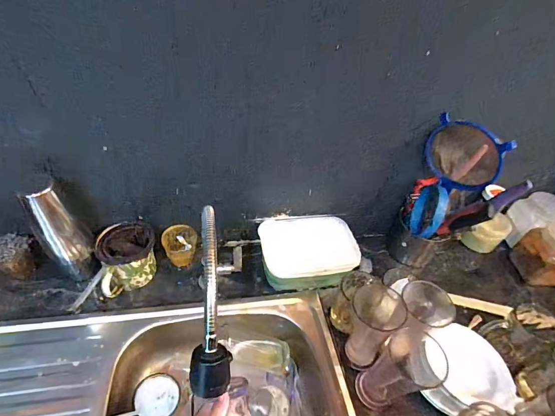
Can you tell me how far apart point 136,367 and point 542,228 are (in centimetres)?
91.6

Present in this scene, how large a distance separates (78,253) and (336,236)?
1.717 feet

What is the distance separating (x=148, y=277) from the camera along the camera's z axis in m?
0.68

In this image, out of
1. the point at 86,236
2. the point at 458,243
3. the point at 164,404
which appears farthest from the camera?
the point at 458,243

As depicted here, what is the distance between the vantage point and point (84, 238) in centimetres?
62.5

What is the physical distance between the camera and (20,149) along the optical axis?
1.716 ft

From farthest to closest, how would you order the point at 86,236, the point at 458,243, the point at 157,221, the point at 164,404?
the point at 458,243
the point at 157,221
the point at 86,236
the point at 164,404

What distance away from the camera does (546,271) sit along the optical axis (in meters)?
0.79

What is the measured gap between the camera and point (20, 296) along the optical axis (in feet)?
2.09

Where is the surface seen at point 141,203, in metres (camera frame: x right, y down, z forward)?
(-0.273, -0.009, 0.658)

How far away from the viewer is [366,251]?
2.672 ft

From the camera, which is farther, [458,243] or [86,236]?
[458,243]

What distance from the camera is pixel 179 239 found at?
727 millimetres

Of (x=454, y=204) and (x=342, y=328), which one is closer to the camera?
(x=342, y=328)

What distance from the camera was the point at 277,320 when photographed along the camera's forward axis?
72.4cm

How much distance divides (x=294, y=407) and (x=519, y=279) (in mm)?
590

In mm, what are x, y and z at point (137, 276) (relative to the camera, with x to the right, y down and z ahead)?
(-279, 136, 654)

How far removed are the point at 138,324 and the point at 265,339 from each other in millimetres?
260

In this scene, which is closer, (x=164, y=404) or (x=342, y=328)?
(x=164, y=404)

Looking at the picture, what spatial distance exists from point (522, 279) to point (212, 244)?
76.8 centimetres

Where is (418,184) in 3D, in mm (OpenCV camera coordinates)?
(303, -50, 750)

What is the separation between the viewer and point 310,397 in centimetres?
66.2

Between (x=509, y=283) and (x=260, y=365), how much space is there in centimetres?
61.1
